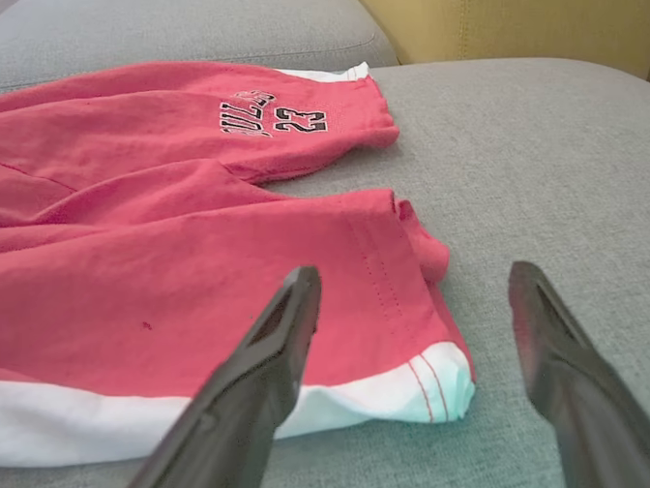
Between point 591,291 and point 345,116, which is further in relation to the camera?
point 345,116

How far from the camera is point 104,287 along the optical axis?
0.174m

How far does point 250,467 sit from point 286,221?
0.109m

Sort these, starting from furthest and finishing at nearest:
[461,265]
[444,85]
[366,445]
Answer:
[444,85]
[461,265]
[366,445]

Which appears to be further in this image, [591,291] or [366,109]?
[366,109]

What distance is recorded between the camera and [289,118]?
0.298 meters

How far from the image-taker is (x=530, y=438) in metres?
0.142

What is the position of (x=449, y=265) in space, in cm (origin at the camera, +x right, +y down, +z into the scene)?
(5.3, 0.9, 19.8)

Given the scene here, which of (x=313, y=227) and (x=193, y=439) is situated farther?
(x=313, y=227)

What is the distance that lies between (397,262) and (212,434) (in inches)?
4.13

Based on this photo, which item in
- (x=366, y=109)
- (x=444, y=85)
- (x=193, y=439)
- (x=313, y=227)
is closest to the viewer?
(x=193, y=439)

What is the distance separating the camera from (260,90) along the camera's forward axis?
0.326m

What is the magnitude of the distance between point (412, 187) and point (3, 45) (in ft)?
1.898

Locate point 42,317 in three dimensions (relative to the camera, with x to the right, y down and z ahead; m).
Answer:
(-0.090, 0.024, 0.169)

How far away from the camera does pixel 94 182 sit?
8.95 inches

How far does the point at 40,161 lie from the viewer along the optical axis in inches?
8.98

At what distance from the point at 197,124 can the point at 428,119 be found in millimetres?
139

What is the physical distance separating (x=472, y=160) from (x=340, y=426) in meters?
0.172

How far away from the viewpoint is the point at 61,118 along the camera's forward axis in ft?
0.791

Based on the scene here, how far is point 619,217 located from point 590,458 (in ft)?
0.612

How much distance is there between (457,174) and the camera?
0.814ft

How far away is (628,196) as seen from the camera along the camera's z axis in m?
0.226

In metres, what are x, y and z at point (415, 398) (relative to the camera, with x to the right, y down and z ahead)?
(0.027, 0.046, 0.139)
